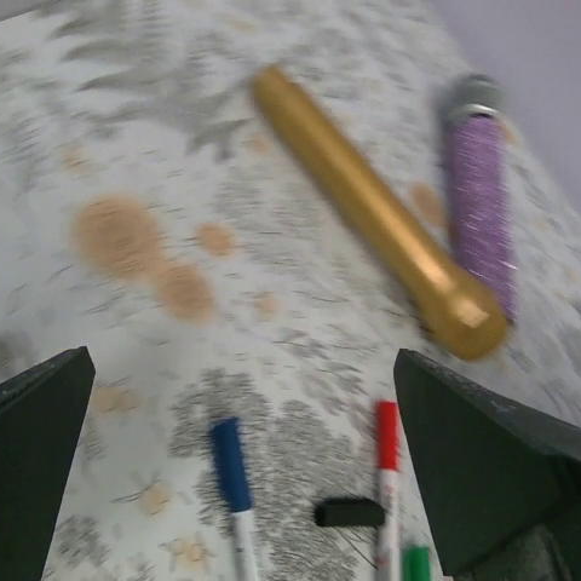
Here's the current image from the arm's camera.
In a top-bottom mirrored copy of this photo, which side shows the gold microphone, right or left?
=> Right.
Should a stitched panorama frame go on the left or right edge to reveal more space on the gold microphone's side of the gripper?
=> Right.
